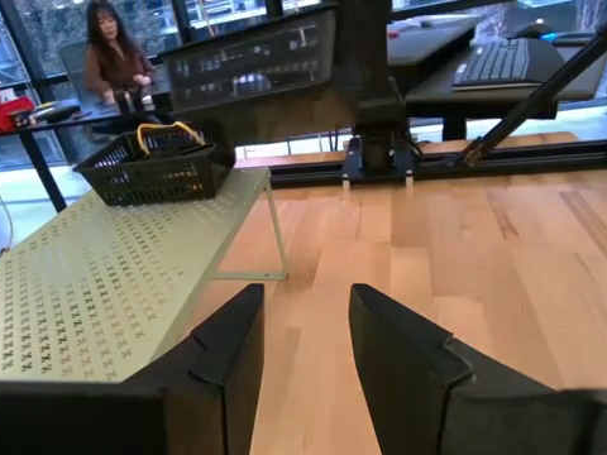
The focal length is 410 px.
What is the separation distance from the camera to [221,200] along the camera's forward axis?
0.409 meters

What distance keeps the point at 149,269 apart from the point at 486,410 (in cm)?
30.0

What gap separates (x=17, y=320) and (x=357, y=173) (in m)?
0.569

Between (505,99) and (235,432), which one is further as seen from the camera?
(505,99)

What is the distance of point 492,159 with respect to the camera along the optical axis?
72.0 cm

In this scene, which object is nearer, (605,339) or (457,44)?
(605,339)

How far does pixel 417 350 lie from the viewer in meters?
0.070

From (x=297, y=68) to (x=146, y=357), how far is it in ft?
0.755

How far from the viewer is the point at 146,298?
0.931 feet

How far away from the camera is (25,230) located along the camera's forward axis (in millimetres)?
2748

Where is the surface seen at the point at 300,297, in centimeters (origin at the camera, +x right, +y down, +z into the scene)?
(-0.5, 8.6, 50.0)

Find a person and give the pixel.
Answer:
(113, 51)

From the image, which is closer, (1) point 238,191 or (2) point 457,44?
(1) point 238,191

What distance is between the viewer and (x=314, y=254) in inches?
22.66

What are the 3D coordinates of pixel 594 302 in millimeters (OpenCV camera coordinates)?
(291, 76, 433)

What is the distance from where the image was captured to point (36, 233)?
40.3 centimetres

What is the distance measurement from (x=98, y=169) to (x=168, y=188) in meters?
0.073

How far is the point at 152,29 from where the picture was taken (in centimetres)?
326.3
